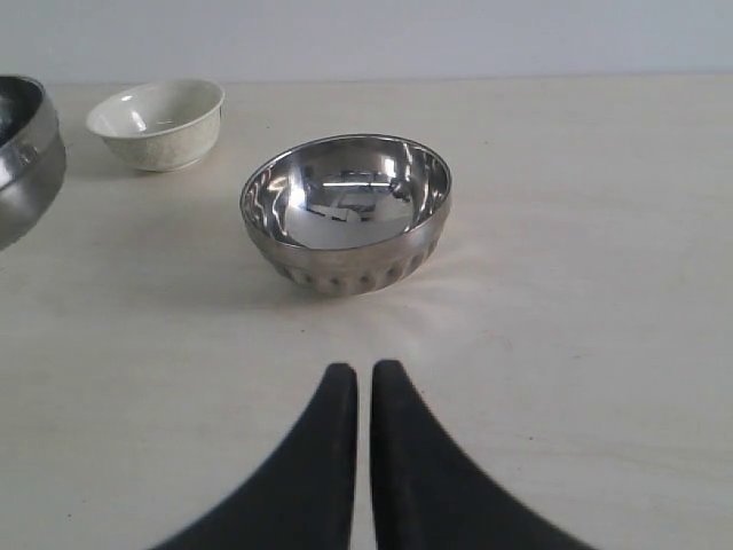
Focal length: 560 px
can see the ribbed steel bowl: 1.
range to pixel (653, 268) (meters): 0.37
pixel (668, 187) z distance from camera (meters): 0.44
